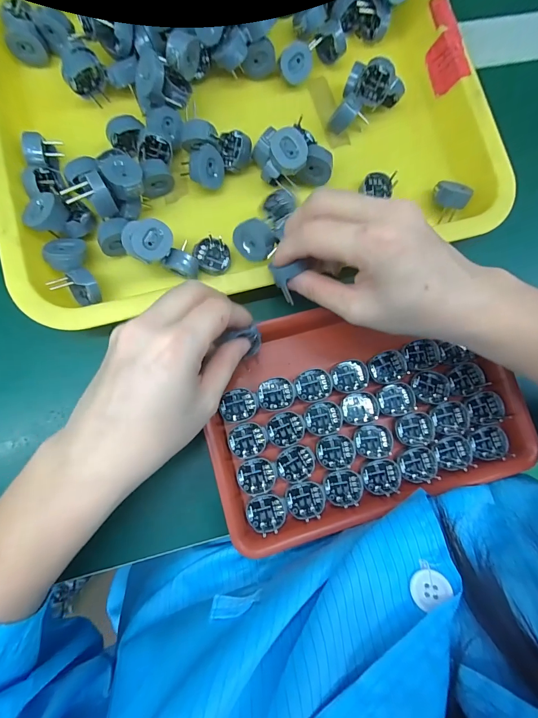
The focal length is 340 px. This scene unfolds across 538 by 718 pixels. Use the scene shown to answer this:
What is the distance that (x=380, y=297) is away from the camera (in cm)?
18.7

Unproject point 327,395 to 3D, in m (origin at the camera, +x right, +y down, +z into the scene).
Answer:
(0.045, 0.028, 0.257)

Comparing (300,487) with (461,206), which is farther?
(461,206)

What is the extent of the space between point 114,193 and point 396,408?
25.9cm

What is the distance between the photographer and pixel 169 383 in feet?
0.54

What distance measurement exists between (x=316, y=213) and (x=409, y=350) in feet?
0.45

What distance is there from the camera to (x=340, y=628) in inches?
6.36

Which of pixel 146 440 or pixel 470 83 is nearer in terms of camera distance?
pixel 146 440

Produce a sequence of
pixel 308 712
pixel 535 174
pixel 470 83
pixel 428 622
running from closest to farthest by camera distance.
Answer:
pixel 308 712 → pixel 428 622 → pixel 470 83 → pixel 535 174

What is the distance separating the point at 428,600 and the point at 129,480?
16.5 centimetres

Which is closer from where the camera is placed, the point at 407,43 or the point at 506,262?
the point at 407,43

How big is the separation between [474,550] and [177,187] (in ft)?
1.07

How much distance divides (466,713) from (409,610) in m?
0.04

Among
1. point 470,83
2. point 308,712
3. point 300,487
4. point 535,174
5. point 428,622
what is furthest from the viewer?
point 535,174

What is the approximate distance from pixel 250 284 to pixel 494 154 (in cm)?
22.3

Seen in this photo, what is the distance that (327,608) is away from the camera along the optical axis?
0.541 feet

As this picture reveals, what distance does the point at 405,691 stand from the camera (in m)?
0.14

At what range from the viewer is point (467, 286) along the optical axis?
0.610 feet

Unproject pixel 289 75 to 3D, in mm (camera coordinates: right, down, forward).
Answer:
(17, -239, 284)

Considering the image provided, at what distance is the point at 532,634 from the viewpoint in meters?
0.16

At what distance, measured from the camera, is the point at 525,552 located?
19.0 cm

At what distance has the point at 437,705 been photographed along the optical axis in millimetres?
139

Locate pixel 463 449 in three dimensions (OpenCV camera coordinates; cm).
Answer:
(15.0, 7.0, 25.9)
